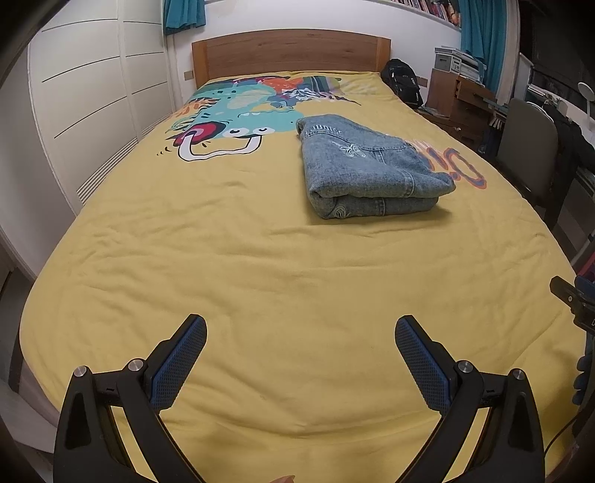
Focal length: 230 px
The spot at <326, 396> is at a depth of nineteen centimetres.
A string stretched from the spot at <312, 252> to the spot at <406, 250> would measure fourteen centimetres.
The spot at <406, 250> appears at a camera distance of thirty-one centimetres.
